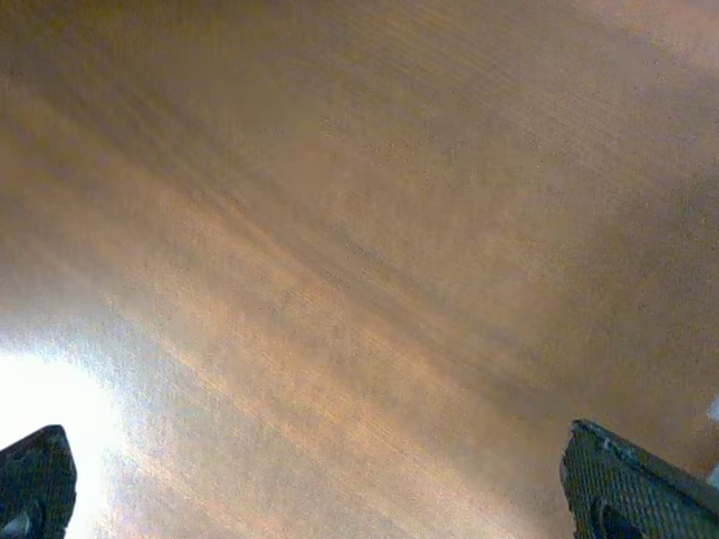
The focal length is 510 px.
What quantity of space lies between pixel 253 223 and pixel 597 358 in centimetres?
25.4

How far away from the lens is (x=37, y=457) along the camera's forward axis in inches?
3.14

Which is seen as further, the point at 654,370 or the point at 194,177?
the point at 194,177

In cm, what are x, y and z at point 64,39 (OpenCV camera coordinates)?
(-24.5, -19.1, 39.8)

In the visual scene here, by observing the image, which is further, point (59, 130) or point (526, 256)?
point (59, 130)

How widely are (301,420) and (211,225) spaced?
0.512 ft

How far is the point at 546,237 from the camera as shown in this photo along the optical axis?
35.5 centimetres

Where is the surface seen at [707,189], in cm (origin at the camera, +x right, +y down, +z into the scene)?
(23.3, -5.4, 35.4)

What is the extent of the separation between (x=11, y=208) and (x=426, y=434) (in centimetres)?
36.2

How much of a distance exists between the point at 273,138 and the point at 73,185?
16.3cm

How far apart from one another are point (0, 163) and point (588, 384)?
472 millimetres

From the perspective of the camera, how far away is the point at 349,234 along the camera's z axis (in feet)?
1.190

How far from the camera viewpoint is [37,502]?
8.0 centimetres

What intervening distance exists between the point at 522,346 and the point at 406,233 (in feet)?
0.360

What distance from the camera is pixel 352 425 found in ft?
1.129

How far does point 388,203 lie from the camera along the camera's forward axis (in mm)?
364

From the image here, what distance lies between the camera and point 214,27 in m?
0.391

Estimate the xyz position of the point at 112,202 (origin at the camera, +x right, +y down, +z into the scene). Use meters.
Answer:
(-0.191, -0.052, 0.376)

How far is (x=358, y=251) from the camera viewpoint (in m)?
0.360

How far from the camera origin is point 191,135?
0.380m

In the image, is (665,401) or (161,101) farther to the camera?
(161,101)
